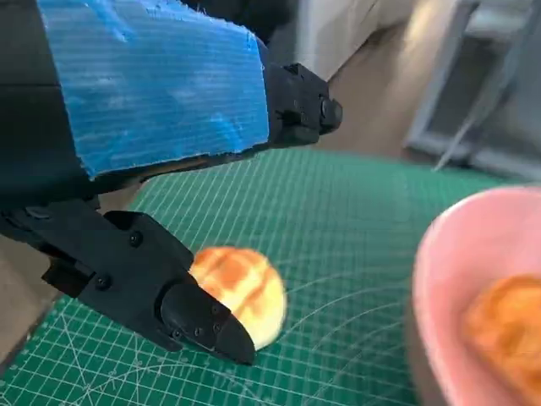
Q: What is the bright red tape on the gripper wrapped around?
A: The tape on the gripper is blue, not red, and it is wrapped around a black part of it.
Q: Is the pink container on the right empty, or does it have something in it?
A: It has a golden-orange item in it.
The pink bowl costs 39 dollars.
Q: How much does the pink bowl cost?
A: 39 dollars
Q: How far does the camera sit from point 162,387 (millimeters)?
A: 211mm
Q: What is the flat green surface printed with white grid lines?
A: A cutting mat
